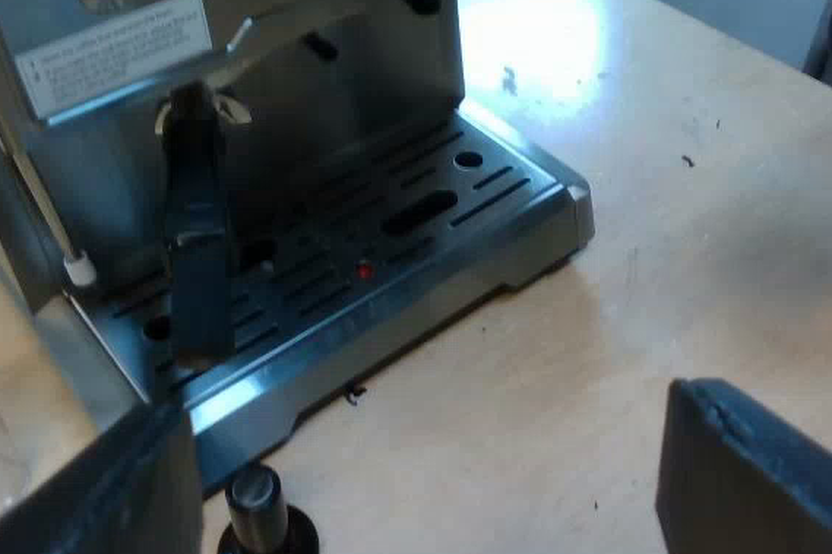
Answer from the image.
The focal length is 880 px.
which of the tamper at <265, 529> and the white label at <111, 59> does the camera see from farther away tamper
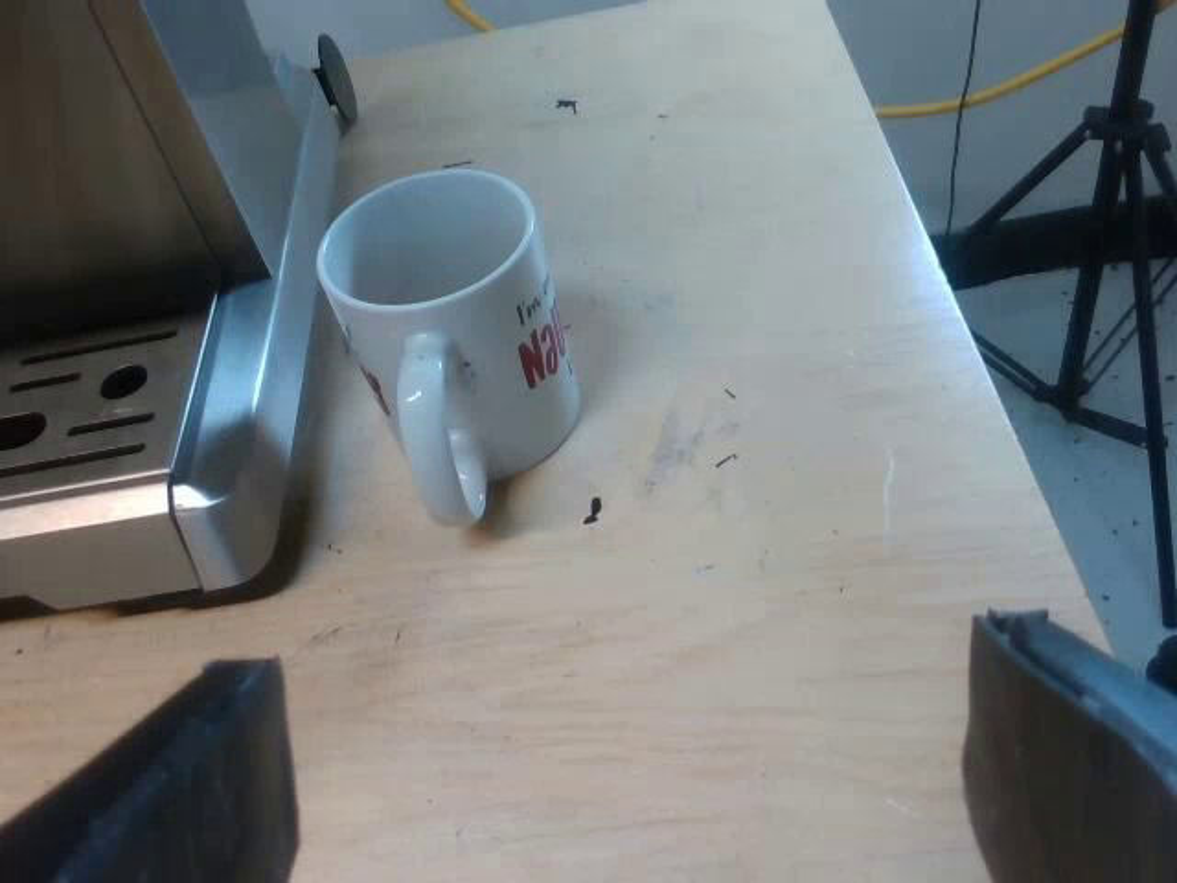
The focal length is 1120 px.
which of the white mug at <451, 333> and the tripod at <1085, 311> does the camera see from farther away tripod
